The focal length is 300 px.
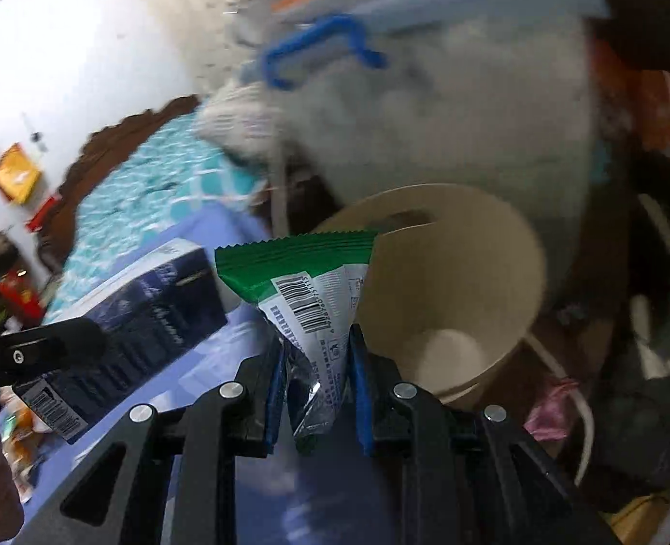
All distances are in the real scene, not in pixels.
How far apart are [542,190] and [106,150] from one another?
243.9 centimetres

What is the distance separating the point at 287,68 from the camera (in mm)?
255

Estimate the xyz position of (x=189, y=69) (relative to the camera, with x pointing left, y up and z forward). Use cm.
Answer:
(112.7, 160.6, 175.0)

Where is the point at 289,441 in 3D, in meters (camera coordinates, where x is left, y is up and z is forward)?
(0.024, -0.091, 0.142)

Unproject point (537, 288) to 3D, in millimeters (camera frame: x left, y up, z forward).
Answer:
(-137, -11, 168)

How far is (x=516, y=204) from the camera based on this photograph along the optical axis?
23.5 cm

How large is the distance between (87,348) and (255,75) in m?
0.38

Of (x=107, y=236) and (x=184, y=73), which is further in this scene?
(x=184, y=73)

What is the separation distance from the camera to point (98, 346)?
0.280 ft

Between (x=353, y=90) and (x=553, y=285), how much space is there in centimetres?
31.9

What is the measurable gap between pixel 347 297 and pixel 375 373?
30 mm

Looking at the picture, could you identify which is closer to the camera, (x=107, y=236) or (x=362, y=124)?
(x=362, y=124)

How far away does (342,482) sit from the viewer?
0.13m

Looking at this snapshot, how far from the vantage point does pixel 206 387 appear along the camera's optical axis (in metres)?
0.20

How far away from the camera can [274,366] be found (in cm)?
8.9

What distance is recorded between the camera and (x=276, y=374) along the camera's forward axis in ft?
0.28

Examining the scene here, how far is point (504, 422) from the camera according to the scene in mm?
61

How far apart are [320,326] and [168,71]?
8.490ft

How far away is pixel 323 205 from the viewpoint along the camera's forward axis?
1.800 feet

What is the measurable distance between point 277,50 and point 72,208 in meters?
2.29

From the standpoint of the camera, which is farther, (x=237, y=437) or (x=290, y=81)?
(x=290, y=81)

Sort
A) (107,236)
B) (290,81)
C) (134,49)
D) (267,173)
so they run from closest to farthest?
(290,81), (267,173), (107,236), (134,49)

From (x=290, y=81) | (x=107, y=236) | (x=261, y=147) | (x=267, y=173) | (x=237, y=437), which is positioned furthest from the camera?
(x=107, y=236)
